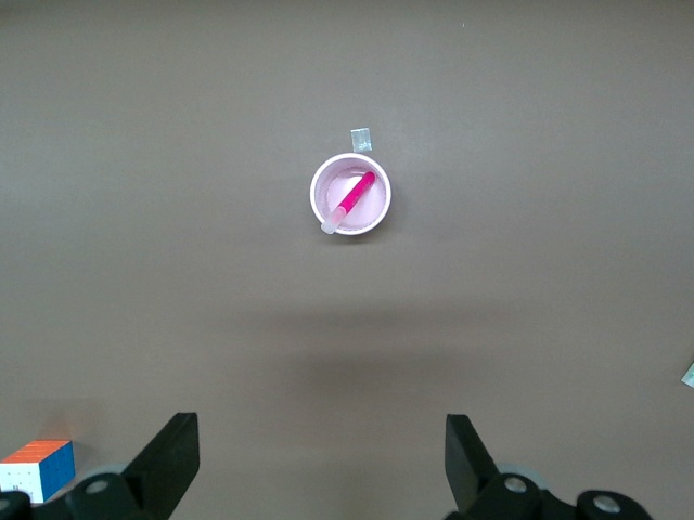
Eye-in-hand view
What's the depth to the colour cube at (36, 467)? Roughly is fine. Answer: Approximately 574 mm.
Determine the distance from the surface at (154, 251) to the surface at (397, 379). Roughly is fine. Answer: Approximately 384 mm.
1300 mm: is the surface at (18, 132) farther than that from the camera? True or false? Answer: False.
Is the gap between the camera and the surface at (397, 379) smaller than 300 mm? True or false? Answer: False.
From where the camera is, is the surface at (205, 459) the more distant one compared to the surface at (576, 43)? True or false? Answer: True.
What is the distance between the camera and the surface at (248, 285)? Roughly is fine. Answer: Approximately 584 mm.
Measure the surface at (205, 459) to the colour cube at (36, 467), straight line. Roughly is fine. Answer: Approximately 222 mm.
